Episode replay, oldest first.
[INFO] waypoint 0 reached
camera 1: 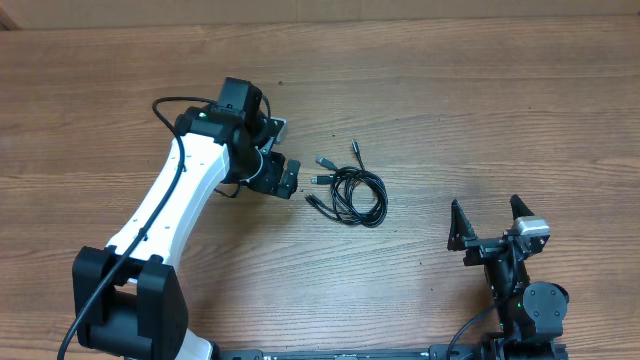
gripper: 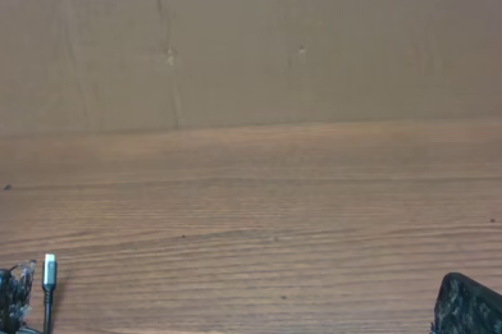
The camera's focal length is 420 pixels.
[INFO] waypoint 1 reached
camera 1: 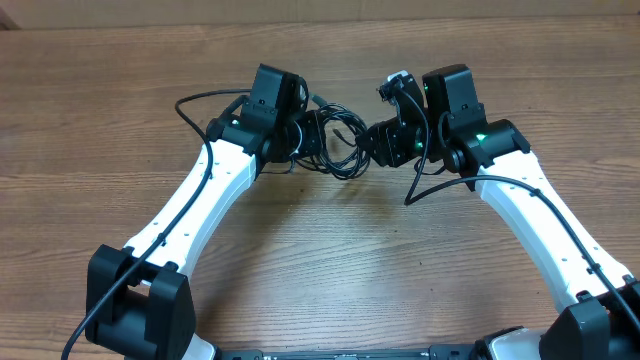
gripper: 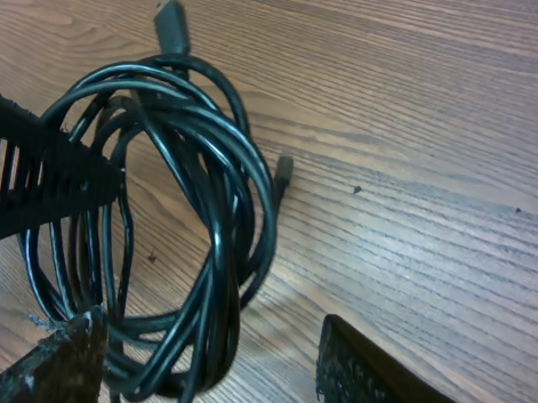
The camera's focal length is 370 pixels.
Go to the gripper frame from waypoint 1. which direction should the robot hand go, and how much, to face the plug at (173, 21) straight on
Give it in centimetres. 4.8 centimeters to the left; 7.7 centimeters up
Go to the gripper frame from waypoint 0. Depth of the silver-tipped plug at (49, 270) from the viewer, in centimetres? ~35.5 centimeters
